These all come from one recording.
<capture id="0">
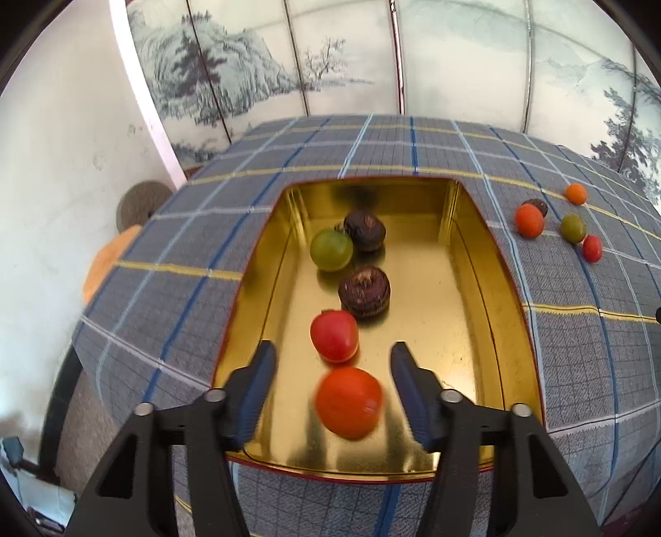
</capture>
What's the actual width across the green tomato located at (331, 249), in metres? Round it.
Around 0.03 metres, I'd say.
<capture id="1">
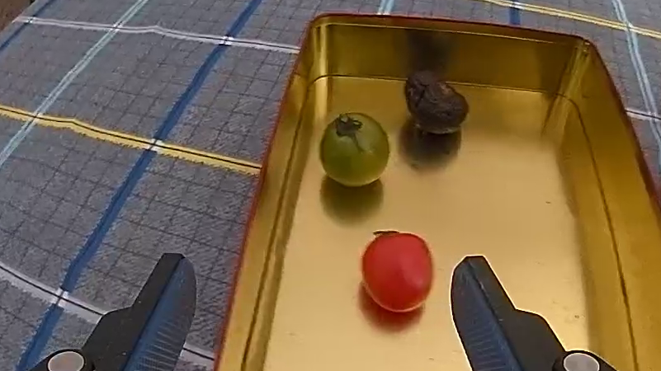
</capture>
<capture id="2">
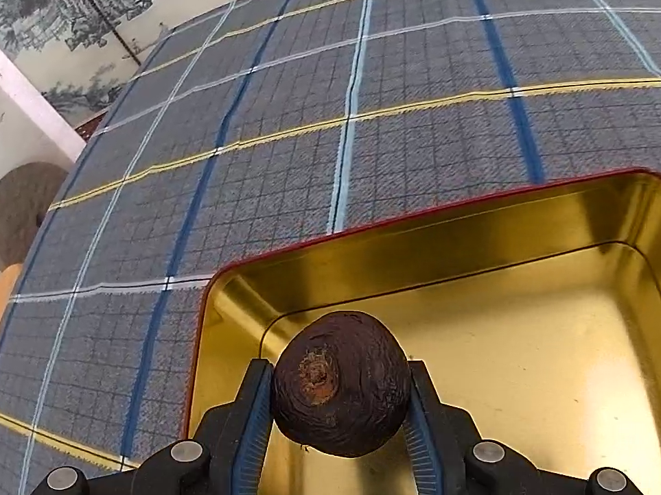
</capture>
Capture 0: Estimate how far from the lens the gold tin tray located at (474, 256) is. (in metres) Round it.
Depth: 0.19 metres.
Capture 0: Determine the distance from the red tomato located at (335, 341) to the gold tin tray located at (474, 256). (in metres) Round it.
0.14 metres
